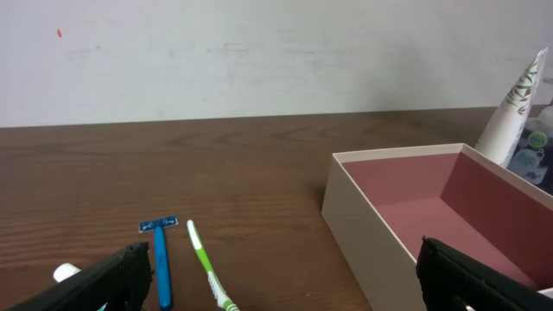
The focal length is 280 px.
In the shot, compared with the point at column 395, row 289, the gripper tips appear higher.
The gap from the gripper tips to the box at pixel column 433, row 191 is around 37.7 centimeters.
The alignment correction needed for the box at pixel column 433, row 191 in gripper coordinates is 22.1 centimeters right and 14.9 centimeters down.
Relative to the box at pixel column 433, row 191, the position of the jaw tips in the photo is lower.
